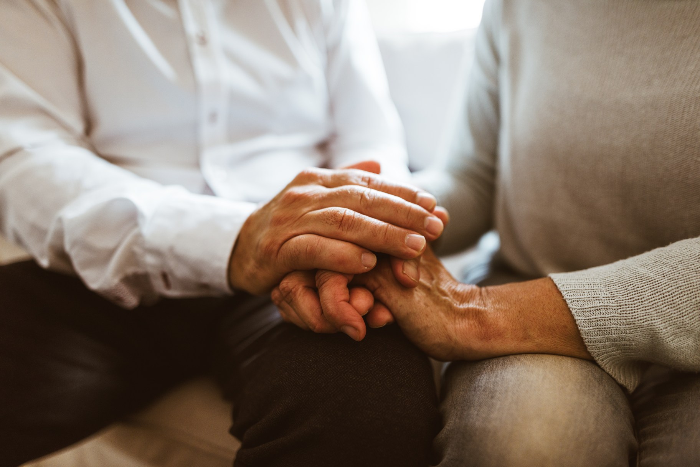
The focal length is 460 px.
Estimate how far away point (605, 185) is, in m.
0.40
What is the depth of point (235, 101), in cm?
53.3
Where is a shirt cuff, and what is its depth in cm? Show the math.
Position in the image: (192, 244)
Endpoints: (164, 296), (219, 198)
Size in the image = √((219 − 164)² + (296 − 198)²) = 112 px
Actual size ≈ 10.4 cm
Depth = focal length × actual size ÷ size in the image = 460 × 10.4 ÷ 112 = 42.7 cm
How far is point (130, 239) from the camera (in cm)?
42.5
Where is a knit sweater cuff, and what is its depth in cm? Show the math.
Position in the image: (603, 323)
Endpoints: (576, 272), (635, 387)
Size in the image = √((635 − 576)² + (387 − 272)²) = 129 px
Actual size ≈ 9.2 cm
Depth = focal length × actual size ÷ size in the image = 460 × 9.2 ÷ 129 = 32.8 cm
